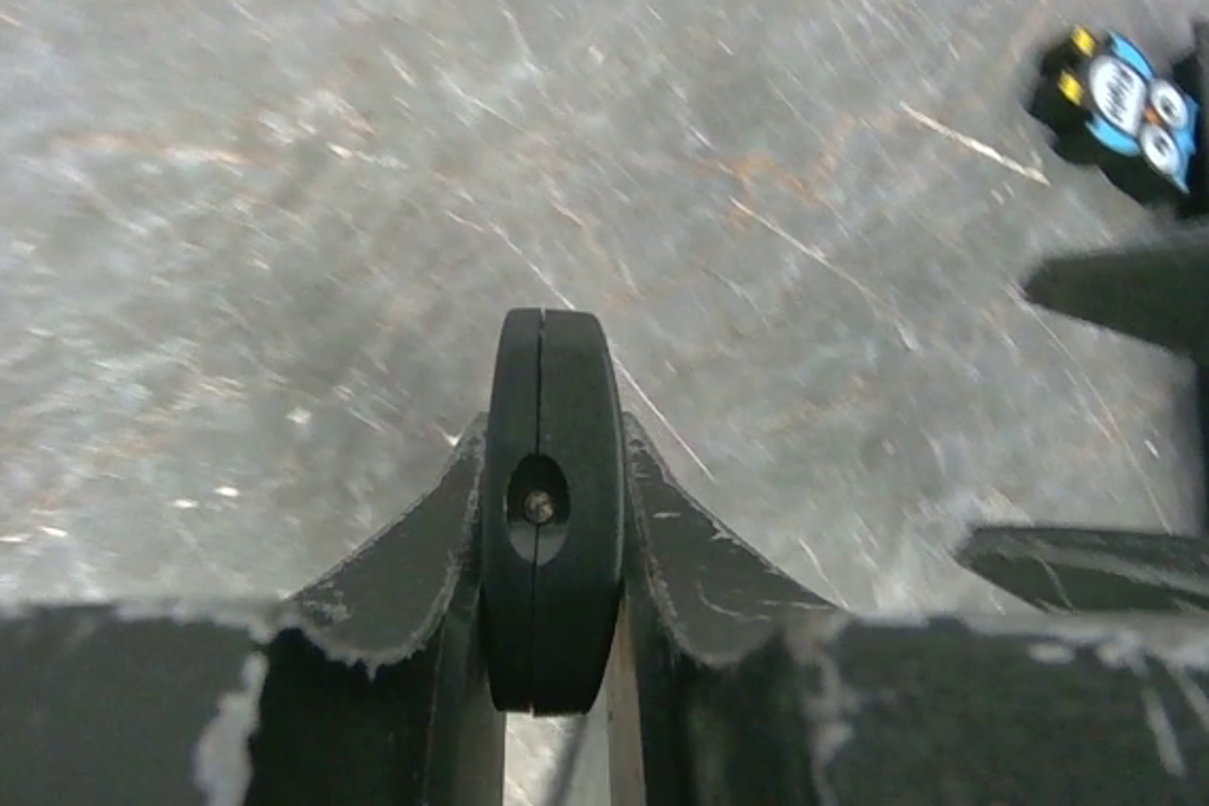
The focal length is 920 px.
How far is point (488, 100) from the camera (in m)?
0.287
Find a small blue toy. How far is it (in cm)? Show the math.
Pixel: (1120, 115)
Endpoints: (1039, 66), (1196, 156)
Apparent size = √((1196 - 1039)² + (156 - 66)²) = 181 px
Actual size ≈ 7.2 cm
Depth = focal length × actual size / apparent size = 920 × 7.2 / 181 = 36.6 cm
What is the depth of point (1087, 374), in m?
0.343
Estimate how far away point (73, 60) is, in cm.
24.8
